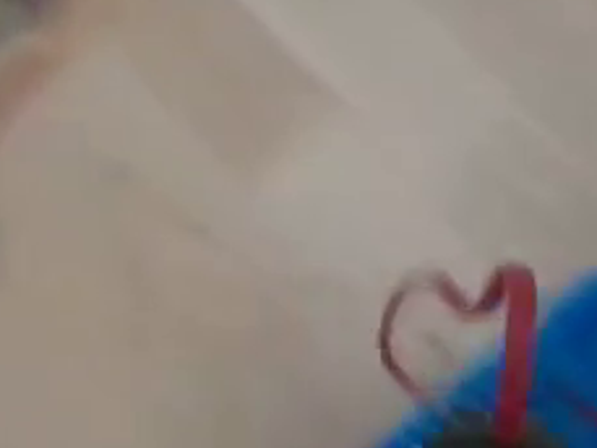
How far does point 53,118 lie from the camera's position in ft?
1.121

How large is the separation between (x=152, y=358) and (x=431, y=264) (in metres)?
0.106

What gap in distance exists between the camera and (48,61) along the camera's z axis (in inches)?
13.69

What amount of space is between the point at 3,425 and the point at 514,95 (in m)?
0.221

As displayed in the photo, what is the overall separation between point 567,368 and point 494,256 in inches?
1.86

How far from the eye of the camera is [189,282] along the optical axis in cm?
31.5

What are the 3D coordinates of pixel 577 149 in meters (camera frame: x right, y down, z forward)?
(0.100, -0.027, 0.296)

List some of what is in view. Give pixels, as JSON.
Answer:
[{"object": "thin red rubber band", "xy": [449, 319]}]

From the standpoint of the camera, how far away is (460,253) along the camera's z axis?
296 mm

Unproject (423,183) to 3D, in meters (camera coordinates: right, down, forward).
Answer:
(0.046, -0.014, 0.305)

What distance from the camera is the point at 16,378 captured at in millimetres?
321

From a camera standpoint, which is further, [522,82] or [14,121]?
[14,121]

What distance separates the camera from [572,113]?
29.9 cm

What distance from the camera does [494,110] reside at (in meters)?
0.306

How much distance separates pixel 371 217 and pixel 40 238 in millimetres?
124

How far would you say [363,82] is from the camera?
12.55 inches

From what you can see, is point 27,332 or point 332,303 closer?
point 332,303

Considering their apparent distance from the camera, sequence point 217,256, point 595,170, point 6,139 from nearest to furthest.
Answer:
1. point 595,170
2. point 217,256
3. point 6,139
